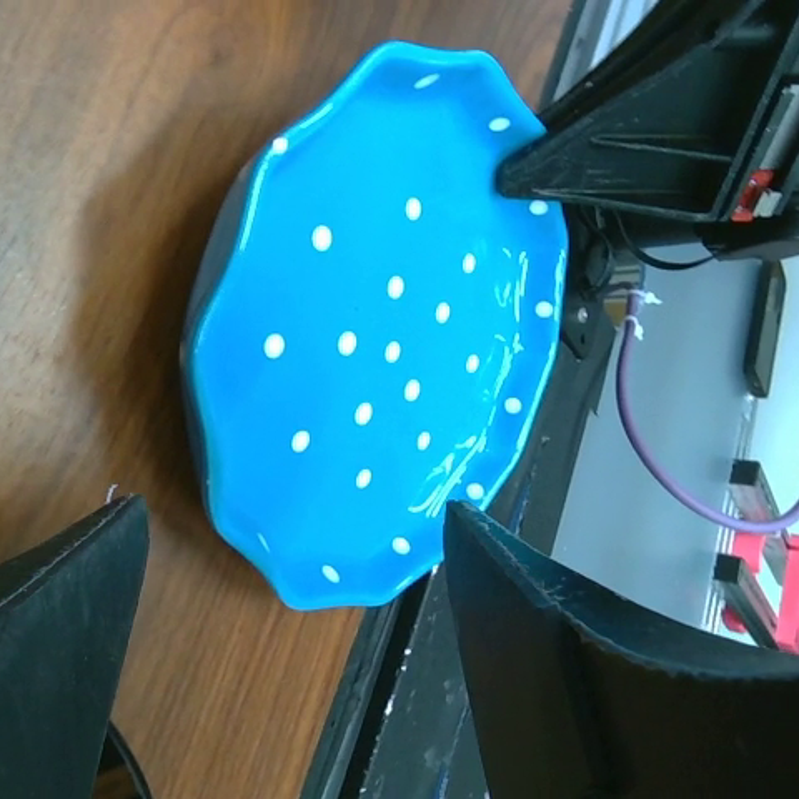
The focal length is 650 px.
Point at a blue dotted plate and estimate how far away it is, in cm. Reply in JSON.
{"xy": [370, 340], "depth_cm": 23.6}
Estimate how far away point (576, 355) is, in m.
0.406
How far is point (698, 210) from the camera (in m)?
0.247
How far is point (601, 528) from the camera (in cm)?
45.6
